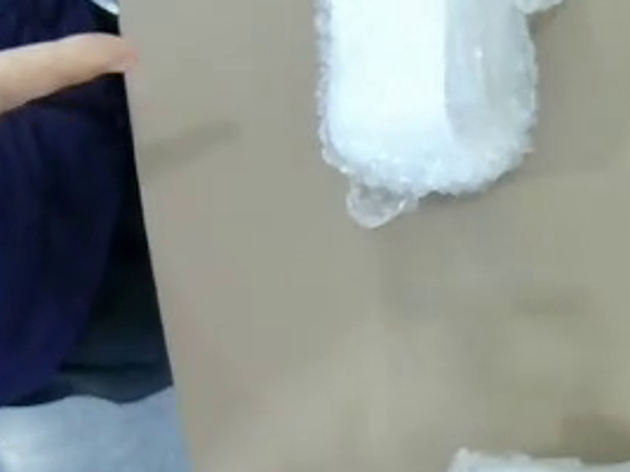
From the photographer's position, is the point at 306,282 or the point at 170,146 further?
the point at 170,146

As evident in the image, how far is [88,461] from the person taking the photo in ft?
5.047

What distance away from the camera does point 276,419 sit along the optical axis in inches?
14.87

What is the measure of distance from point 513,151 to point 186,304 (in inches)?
6.64

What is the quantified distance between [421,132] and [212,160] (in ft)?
0.460

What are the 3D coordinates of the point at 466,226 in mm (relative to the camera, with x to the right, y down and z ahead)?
(63, -4, 356)

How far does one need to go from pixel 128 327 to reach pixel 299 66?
322mm

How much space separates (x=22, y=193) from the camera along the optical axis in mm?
480

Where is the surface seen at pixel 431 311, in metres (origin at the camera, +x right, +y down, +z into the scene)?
(0.049, 0.032, 0.358)

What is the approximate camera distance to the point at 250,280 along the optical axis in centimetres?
38.8

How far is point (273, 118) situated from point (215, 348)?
0.356 ft

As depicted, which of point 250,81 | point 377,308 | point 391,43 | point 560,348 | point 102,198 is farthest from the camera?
point 102,198

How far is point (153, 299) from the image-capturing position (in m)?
0.648

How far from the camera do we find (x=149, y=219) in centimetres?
40.9

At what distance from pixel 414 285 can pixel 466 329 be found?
2.9cm

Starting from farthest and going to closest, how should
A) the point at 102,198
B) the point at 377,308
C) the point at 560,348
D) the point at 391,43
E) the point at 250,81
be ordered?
1. the point at 102,198
2. the point at 250,81
3. the point at 377,308
4. the point at 560,348
5. the point at 391,43

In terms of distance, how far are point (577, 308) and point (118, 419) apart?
1.312m

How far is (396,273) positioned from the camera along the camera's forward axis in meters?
0.364

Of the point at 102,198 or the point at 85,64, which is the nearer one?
the point at 85,64

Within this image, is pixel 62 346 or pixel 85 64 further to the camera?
pixel 62 346

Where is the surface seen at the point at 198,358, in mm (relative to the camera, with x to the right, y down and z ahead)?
(-55, 56, 394)

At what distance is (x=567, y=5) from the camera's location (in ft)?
1.146

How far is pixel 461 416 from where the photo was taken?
34.9 centimetres
